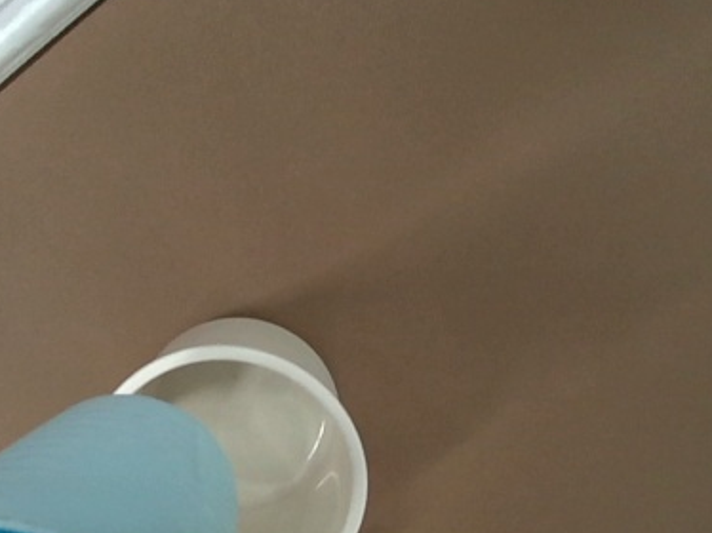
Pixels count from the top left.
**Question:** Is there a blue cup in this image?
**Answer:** yes

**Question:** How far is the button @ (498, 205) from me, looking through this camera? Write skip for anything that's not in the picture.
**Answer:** skip

